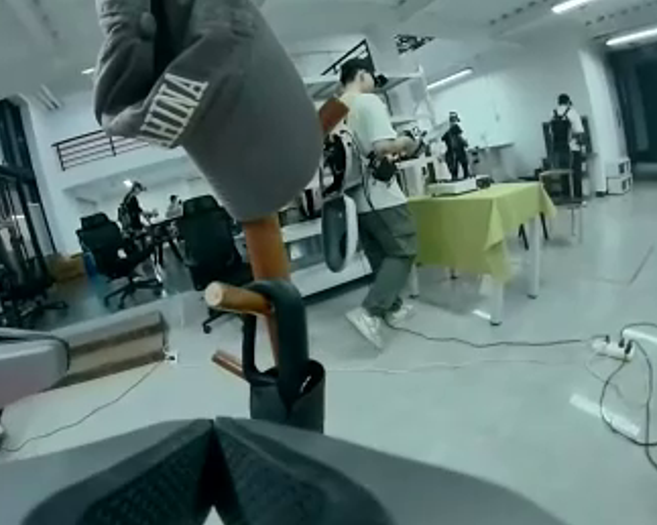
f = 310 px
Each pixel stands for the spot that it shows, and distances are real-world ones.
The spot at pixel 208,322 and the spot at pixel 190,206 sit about 0.97 meters from each other.
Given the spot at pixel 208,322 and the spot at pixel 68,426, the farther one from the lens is the spot at pixel 208,322.
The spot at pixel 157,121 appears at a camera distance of 0.15 meters.
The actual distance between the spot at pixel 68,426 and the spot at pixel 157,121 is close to 1.86 meters.
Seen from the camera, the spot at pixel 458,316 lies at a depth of 1.97 meters.
